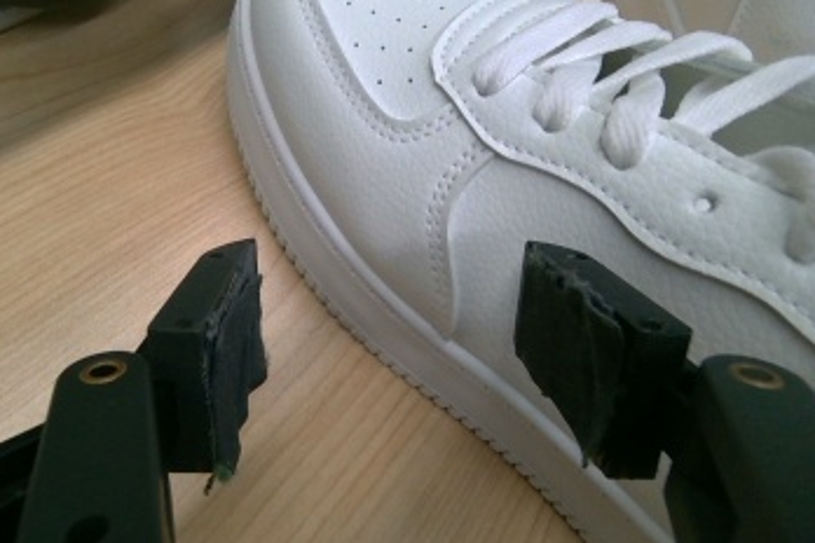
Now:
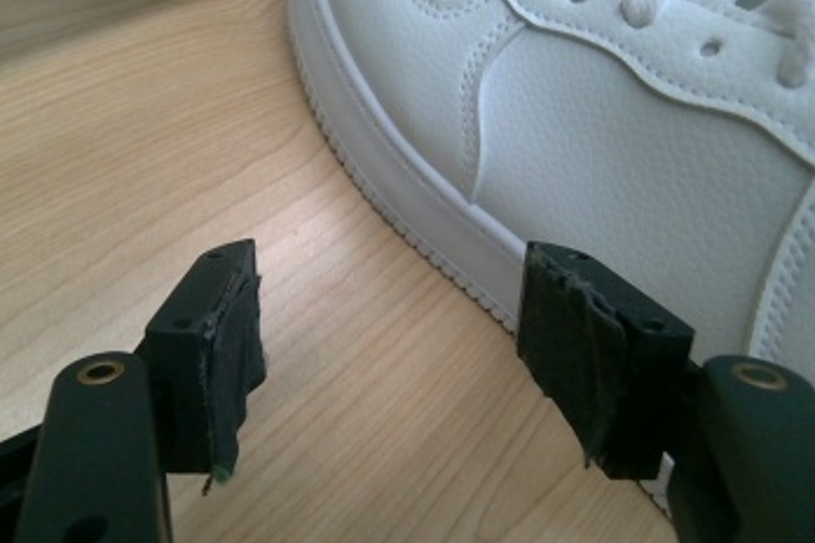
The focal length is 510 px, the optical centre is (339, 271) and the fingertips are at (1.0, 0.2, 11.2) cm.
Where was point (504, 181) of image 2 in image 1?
[482, 323]
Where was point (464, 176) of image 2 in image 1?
[438, 315]
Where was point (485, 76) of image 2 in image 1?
[453, 210]
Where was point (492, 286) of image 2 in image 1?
[475, 413]
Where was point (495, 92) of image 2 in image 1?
[465, 228]
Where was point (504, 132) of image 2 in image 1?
[479, 272]
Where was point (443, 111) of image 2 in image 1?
[409, 246]
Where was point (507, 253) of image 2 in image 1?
[491, 393]
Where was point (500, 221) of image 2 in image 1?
[479, 359]
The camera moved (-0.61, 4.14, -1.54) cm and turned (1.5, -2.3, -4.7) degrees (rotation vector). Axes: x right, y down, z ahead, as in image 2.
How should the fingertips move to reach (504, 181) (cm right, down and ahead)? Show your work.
Match in image 1: (482, 323)
Lens distortion: small
Without the rotation = (482, 323) rotated by (-1.5, 2.3, 4.7) degrees = (499, 350)
Shift in y = 350 − 181 = 169 px
Pixels from centre = 350 − 271 = 79 px
Depth = (focal length × move down − pixels from centre × move ahead) / shift = (510 × 4.14 − 79 × (-1.54)) / 169 = (2111.4 − (-121.66)) / 169 = 2233.06 / 169 = 13.2 cm
Right of the camera = (x − centre x) × depth / focal length = (504 − 339) × 13.2 / 510 = 4.3 cm
Down from the camera = (y − centre y) × depth / focal length = (181 − 271) × 13.2 / 510 = -2.3 cm
From the fingertips = (right, down, depth) − fingertips = (4.3, -2.3, 13.2) − (1.0, 0.2, 11.2) = (3.3, -2.5, 2.0) cm
Between the fingers? no
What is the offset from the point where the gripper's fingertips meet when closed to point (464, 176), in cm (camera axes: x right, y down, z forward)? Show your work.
Match in image 1: (438, 315)
Lens distortion: small
Without the rotation = (438, 315) rotated by (-1.5, 2.3, 4.7) degrees = (455, 338)
Shift in y = 338 − 176 = 162 px
Pixels from centre = 338 − 271 = 67 px
Depth = (focal length × move down − pixels from centre × move ahead) / shift = (510 × 4.14 − 67 × (-1.54)) / 162 = (2111.4 − (-103.18)) / 162 = 2214.58 / 162 = 13.7 cm
Right of the camera = (x − centre x) × depth / focal length = (464 − 339) × 13.7 / 510 = 3.4 cm
Down from the camera = (y − centre y) × depth / focal length = (176 − 271) × 13.7 / 510 = -2.6 cm
From the fingertips = (right, down, depth) − fingertips = (3.4, -2.6, 13.7) − (1.0, 0.2, 11.2) = (2.4, -2.8, 2.5) cm
Between the fingers? no
